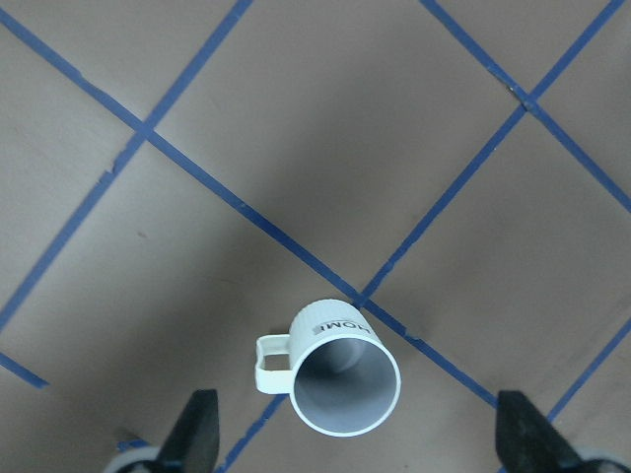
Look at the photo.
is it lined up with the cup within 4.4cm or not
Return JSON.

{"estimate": false}

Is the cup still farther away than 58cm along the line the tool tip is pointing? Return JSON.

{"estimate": false}

